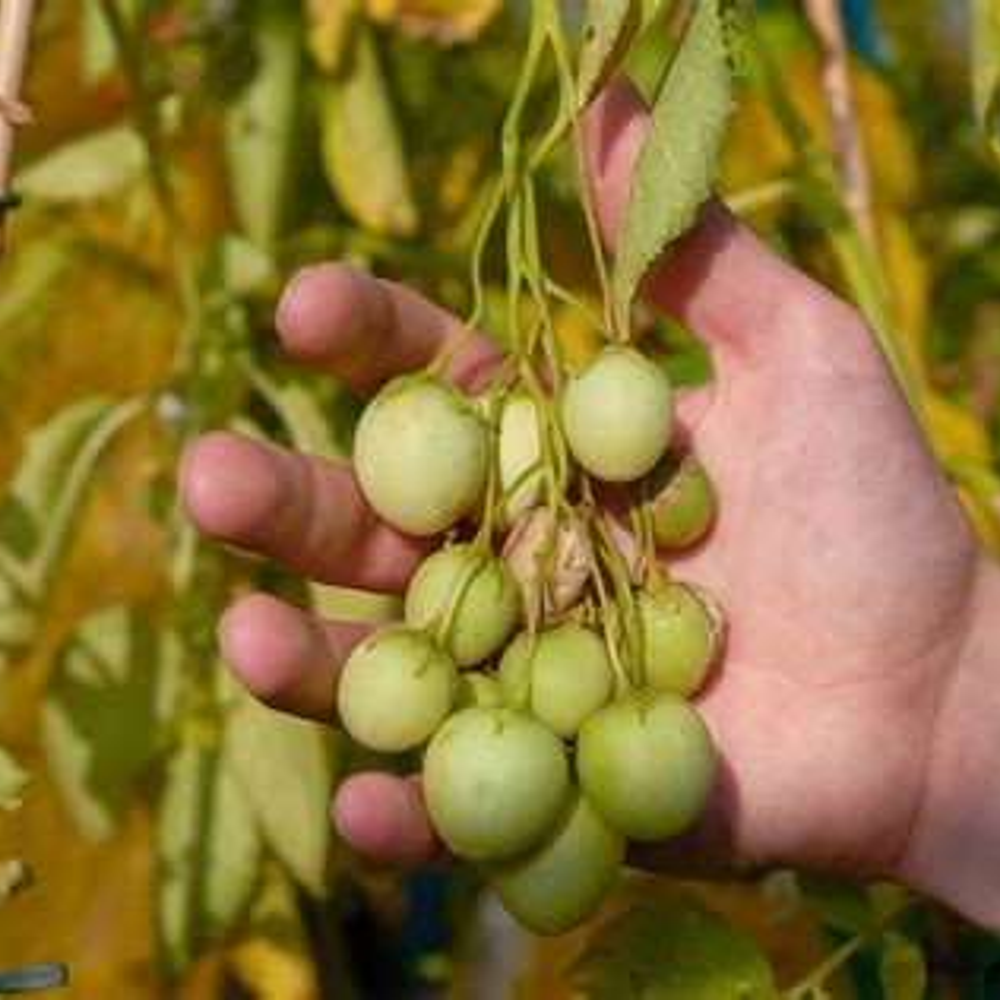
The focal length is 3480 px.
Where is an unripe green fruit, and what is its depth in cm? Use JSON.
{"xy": [422, 454], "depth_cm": 68.8}
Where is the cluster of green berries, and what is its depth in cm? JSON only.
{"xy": [542, 628], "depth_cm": 69.8}
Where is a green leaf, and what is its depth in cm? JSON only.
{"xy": [42, 520], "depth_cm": 92.9}
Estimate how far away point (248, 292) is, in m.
0.946
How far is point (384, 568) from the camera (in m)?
0.771
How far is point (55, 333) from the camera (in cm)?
106.1
